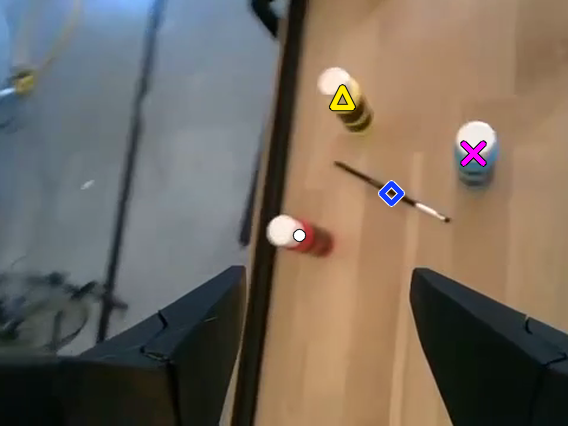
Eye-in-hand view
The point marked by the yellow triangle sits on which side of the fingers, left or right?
Right
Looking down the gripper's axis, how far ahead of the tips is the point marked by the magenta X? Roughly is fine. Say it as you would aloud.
Eight inches
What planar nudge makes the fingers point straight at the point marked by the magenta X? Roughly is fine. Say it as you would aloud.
Right five inches, up zero inches
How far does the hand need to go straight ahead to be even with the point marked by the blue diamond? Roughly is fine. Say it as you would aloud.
Twelve inches
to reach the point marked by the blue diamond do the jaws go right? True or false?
True
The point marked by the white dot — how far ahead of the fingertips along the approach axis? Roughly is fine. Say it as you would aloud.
Nine inches
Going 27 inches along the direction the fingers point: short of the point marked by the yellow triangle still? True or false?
False
